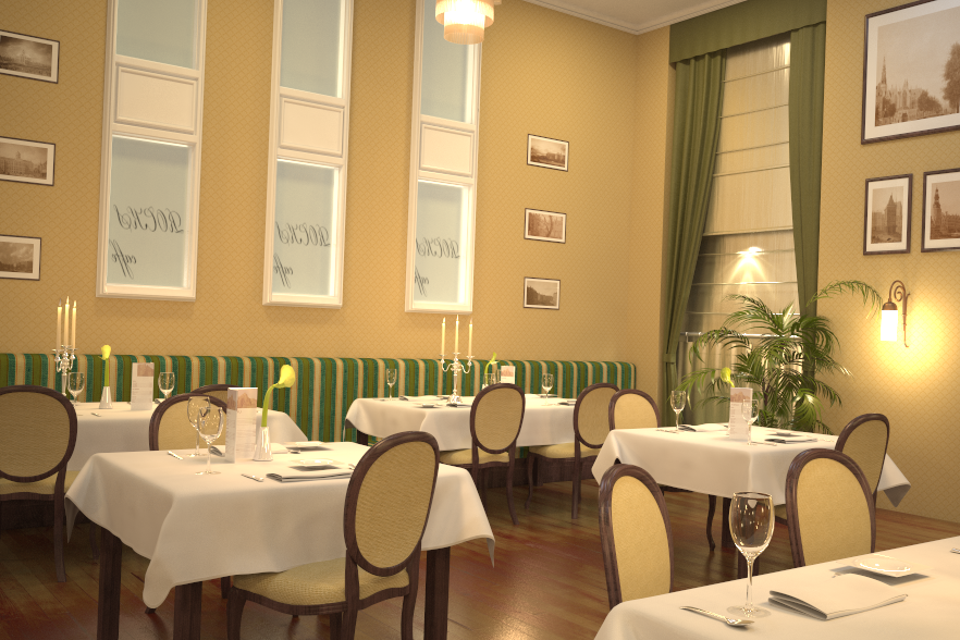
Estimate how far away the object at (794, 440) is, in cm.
515.8
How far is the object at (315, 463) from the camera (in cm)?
358.0
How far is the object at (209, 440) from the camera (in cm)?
336.6
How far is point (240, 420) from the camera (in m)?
3.68
